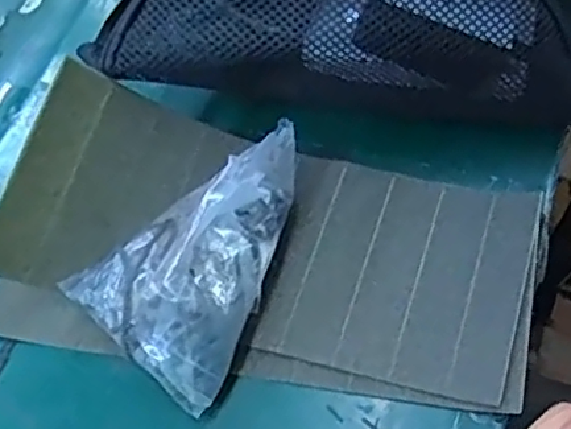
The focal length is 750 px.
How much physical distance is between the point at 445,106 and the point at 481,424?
7.04 inches

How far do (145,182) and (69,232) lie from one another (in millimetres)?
51

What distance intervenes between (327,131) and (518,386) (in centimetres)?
18.6

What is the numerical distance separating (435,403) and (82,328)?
196 mm

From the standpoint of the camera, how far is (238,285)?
1.269 ft

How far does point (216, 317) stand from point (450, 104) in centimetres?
17.9

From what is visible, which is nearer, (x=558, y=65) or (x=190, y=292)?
(x=190, y=292)

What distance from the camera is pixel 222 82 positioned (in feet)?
1.448

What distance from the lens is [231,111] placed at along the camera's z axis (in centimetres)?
45.6

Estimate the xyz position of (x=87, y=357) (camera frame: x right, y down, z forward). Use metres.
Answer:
(-0.106, 0.078, 0.423)

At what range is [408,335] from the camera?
1.269 feet

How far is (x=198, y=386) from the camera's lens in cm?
37.9

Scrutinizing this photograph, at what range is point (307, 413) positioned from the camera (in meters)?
0.380

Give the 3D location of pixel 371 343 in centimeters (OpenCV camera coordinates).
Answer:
(4.5, 6.8, 38.9)

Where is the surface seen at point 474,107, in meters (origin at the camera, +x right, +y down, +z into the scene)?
(0.109, -0.062, 0.425)

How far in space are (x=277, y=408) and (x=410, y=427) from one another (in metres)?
0.069

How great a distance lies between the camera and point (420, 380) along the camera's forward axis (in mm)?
373

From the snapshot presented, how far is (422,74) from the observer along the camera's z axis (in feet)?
1.374

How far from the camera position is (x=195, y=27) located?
0.420 meters

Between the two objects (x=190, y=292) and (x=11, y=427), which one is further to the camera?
(x=11, y=427)
